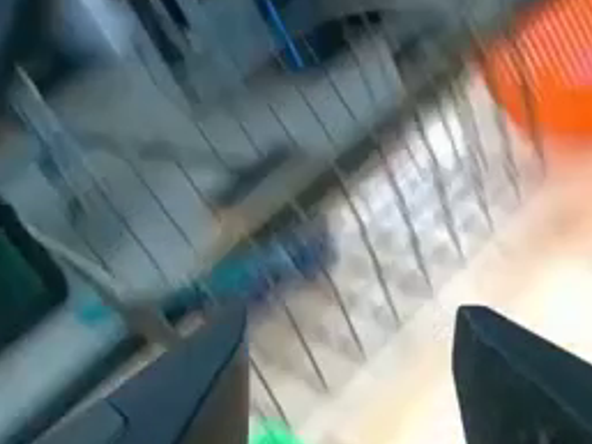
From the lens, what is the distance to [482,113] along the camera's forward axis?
0.594m

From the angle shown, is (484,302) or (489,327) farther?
(484,302)

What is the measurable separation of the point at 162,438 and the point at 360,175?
546 millimetres

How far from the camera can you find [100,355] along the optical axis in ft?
1.754

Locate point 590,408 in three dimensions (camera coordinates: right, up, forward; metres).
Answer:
(0.029, -0.018, 0.073)

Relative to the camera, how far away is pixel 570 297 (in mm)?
384

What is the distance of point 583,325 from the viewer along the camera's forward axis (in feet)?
1.192

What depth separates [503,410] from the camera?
8.6cm

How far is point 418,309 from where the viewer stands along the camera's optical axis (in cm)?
43.3

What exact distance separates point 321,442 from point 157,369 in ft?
1.026

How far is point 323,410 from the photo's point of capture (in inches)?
15.77

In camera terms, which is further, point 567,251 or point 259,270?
point 259,270

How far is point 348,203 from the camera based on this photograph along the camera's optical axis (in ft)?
1.864

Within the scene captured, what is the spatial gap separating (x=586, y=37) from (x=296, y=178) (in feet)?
0.780

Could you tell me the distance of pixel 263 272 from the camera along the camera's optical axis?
51.7 cm

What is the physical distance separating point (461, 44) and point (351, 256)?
246 mm

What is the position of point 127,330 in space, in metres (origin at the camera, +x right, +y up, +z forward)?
(-0.119, -0.076, 0.527)

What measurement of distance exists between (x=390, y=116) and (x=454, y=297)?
241 mm

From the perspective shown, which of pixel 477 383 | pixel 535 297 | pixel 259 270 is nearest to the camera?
pixel 477 383

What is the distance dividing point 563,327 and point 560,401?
0.314 meters

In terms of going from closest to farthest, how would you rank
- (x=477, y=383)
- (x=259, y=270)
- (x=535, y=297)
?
(x=477, y=383) → (x=535, y=297) → (x=259, y=270)

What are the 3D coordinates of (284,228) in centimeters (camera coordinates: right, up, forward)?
(-0.9, -0.5, 56.5)

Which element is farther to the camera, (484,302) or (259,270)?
(259,270)
